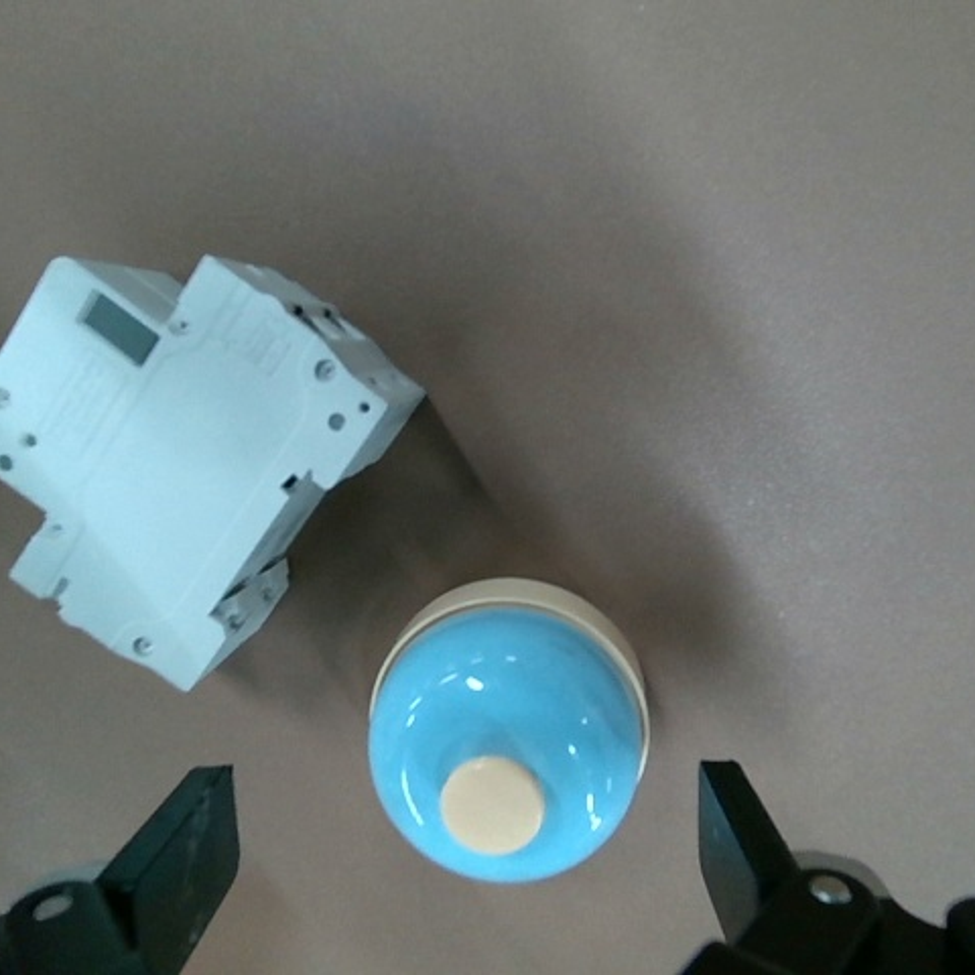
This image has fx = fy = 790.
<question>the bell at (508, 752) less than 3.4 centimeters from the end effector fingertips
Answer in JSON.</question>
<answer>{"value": true}</answer>
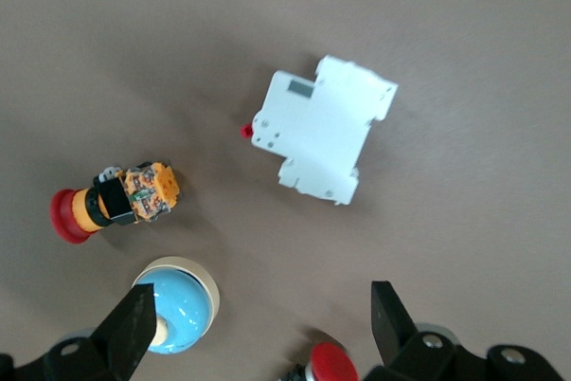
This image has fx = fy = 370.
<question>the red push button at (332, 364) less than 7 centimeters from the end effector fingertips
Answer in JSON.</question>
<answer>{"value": false}</answer>
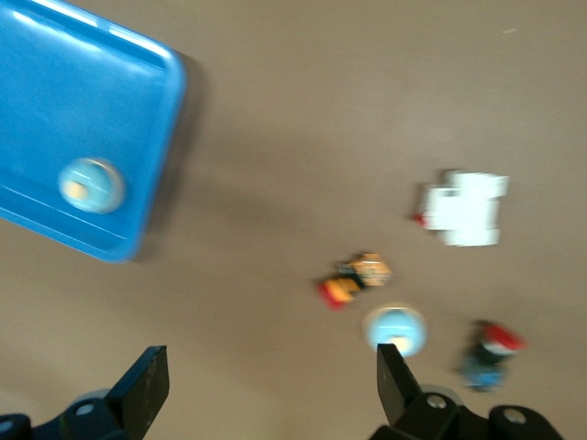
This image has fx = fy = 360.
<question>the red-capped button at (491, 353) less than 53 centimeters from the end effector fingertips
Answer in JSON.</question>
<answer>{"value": true}</answer>
